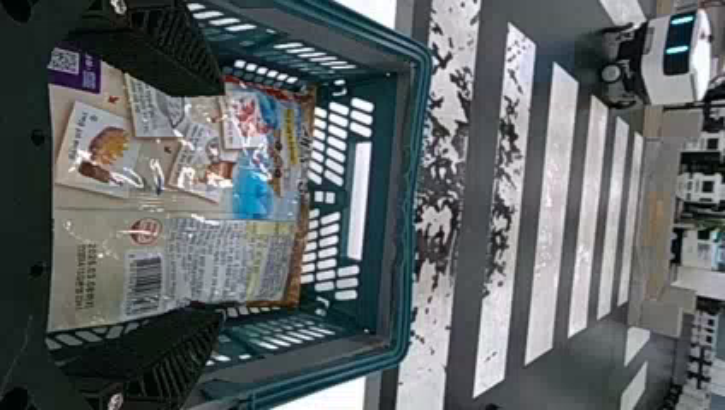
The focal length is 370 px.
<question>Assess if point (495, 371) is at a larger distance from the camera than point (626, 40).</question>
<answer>No.</answer>
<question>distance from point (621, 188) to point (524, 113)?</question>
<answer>Approximately 2.80 meters.</answer>
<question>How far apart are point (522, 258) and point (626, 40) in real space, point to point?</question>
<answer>Approximately 2.40 meters.</answer>
